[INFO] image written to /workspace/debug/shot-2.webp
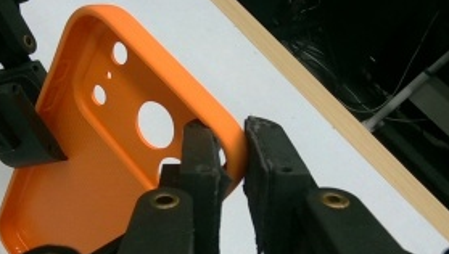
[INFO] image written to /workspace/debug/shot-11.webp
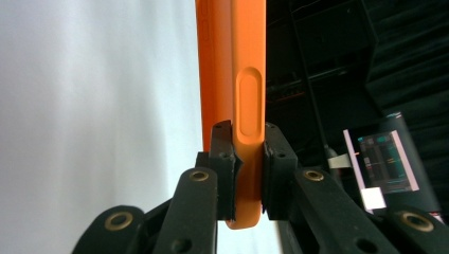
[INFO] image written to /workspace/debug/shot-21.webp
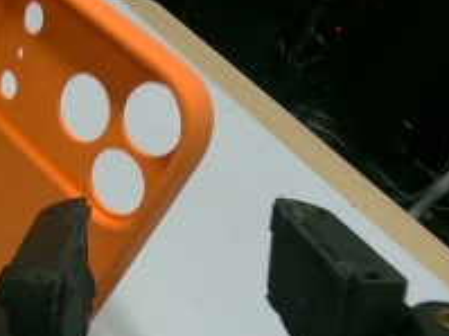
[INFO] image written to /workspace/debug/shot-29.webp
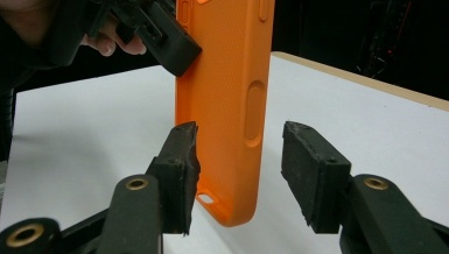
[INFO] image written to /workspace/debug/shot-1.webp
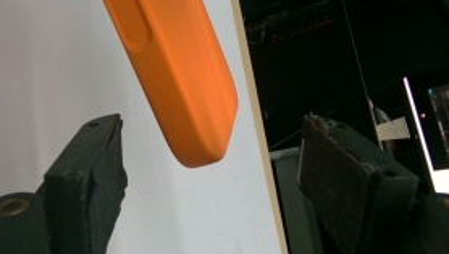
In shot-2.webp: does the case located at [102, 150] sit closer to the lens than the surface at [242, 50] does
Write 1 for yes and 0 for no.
1
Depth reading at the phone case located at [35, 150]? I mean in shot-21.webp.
5.1in.
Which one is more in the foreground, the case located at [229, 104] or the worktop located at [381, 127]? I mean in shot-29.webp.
The case.
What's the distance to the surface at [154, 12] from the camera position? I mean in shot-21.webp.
25.4in.
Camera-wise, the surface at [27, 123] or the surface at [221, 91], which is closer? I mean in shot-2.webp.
The surface at [27, 123].
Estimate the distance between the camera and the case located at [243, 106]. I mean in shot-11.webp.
3.1in.
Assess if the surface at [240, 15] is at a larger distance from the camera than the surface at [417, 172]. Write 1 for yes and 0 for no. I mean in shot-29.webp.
0
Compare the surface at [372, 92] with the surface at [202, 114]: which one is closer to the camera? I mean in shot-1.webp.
The surface at [202, 114].
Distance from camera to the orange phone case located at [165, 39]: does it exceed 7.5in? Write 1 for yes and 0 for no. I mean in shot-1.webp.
0
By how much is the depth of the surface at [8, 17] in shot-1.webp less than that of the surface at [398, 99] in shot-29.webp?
8.5in.
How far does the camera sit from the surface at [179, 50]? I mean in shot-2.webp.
16.1in.
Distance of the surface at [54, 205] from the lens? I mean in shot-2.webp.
6.4in.
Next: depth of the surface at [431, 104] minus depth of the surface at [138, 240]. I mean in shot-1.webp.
51.3in.
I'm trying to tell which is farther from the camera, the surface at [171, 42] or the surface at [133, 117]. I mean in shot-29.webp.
The surface at [133, 117].
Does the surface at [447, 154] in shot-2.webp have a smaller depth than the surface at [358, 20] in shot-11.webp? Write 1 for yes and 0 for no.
0
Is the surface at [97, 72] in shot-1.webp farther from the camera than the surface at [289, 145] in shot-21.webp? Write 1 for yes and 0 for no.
0
